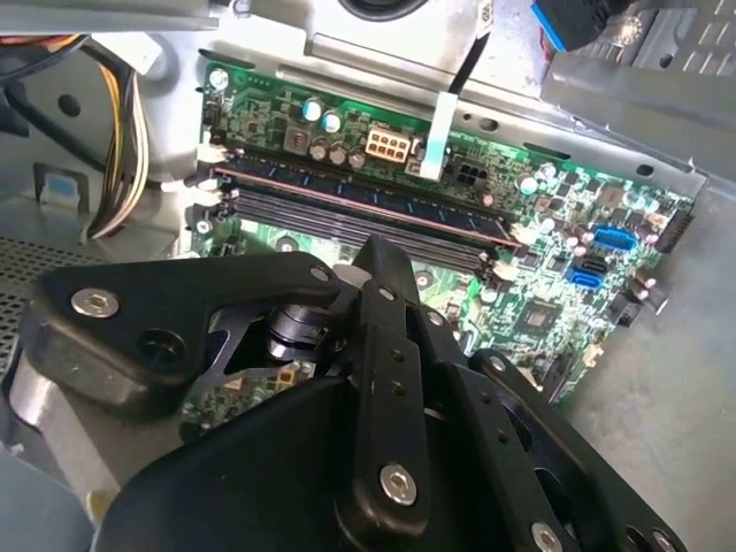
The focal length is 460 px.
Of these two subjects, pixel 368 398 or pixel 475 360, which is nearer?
pixel 368 398

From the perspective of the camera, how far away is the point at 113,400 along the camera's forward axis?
0.065m

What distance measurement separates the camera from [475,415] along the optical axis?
8.4 cm

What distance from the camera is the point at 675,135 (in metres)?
0.120

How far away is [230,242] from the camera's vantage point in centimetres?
23.8

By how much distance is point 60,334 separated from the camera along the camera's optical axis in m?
0.063

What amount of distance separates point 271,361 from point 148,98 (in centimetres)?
17.1

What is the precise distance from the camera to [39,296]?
6.6cm

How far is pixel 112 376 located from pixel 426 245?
0.184 meters

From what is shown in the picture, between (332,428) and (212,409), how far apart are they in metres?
0.248

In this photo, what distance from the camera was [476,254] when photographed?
23.5 cm

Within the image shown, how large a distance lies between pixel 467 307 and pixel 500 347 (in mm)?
37

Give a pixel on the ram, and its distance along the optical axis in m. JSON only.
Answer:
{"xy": [368, 206], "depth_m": 0.198}

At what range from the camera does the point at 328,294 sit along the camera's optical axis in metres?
0.111

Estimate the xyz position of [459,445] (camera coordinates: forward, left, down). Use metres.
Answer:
(0.082, -0.017, 0.031)

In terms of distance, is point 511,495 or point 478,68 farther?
point 478,68

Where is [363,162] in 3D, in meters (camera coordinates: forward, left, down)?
(0.212, 0.001, -0.053)

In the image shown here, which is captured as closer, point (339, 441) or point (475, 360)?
point (339, 441)
